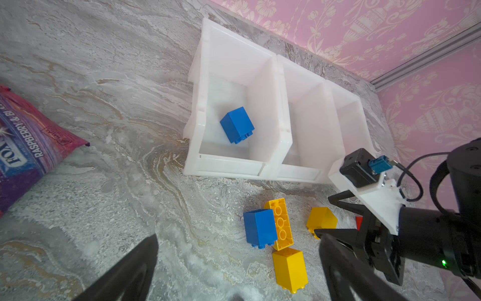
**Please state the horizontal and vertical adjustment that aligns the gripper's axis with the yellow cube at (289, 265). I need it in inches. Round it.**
right by 3 in and down by 6 in

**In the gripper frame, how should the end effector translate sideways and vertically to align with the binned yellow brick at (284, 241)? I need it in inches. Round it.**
right by 3 in and down by 6 in

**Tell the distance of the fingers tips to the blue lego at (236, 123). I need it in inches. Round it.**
about 7 in

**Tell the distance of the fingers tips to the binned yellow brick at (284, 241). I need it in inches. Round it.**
about 7 in

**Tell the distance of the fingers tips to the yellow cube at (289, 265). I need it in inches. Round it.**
about 7 in

